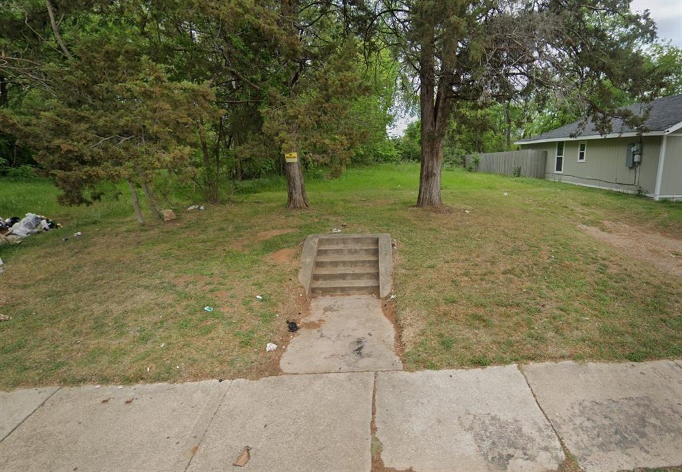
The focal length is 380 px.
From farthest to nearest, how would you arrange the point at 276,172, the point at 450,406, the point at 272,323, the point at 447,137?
the point at 276,172 → the point at 447,137 → the point at 272,323 → the point at 450,406

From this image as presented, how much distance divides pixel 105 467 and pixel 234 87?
30.7ft

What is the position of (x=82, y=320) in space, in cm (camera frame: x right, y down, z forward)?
(-304, 99, 449)

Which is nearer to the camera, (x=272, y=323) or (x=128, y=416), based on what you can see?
(x=128, y=416)

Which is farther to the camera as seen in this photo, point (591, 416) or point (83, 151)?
point (83, 151)

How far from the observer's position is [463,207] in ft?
33.2

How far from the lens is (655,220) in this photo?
9305 mm

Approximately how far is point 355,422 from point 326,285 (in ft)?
9.59

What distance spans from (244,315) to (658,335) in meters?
4.43

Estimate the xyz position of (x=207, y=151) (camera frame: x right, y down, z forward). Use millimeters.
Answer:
(-4017, -2535, 11461)

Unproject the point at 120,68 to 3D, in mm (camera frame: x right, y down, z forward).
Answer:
(-3476, -2645, 6016)

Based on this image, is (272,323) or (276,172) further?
(276,172)

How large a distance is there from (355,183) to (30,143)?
14.3 meters

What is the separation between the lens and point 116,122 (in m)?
5.55

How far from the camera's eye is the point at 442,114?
29.3 ft

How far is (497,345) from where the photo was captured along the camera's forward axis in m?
3.79

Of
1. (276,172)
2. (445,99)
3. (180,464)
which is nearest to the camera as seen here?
(180,464)

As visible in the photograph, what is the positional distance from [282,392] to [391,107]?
24480 millimetres

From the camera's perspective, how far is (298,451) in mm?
2588

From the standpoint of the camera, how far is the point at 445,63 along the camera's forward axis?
267 inches

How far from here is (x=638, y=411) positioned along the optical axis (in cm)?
286

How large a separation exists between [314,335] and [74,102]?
5326mm

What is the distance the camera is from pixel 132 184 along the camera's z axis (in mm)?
8086
